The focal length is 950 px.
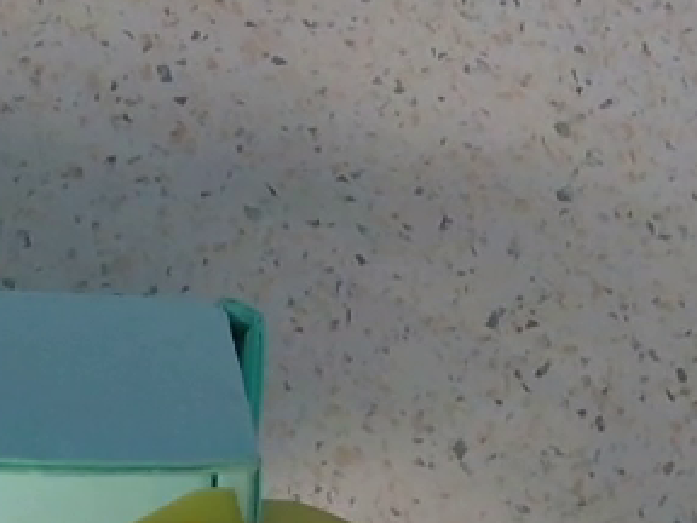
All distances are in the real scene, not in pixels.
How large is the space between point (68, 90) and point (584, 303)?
13.4 centimetres

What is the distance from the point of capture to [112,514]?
0.304ft

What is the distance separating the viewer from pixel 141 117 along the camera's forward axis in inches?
8.70

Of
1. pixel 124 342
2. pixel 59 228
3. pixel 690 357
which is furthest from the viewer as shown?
pixel 690 357

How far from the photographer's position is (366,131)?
233mm

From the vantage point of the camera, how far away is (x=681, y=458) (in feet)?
0.78

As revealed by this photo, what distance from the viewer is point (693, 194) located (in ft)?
0.82

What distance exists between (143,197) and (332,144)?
1.88 inches

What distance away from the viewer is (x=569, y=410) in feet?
0.76

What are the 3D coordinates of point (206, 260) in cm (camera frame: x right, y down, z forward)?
(-3.3, 0.0, 21.9)

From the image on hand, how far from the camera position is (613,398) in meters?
0.23

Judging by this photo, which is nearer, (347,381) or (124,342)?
(124,342)

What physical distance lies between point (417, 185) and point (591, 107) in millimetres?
52

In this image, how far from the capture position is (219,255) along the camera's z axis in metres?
0.22

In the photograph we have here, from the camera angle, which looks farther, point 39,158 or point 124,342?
point 39,158

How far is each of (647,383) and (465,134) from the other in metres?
0.07

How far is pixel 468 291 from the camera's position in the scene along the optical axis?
0.23 meters

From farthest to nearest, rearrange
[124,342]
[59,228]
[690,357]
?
1. [690,357]
2. [59,228]
3. [124,342]

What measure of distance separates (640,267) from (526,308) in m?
0.03

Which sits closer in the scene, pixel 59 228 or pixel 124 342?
pixel 124 342

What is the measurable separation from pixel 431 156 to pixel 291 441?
0.08 m

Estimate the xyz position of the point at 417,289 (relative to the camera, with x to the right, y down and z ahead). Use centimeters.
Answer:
(1.6, 0.6, 22.9)

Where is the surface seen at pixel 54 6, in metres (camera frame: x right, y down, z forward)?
(-0.071, -0.062, 0.221)
